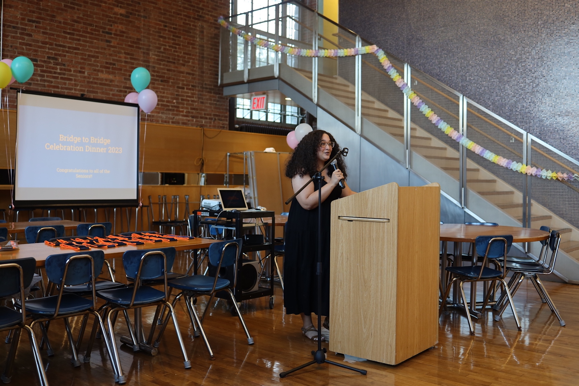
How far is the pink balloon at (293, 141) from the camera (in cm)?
940.6
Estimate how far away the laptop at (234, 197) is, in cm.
519.9
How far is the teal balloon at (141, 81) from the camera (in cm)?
778.9
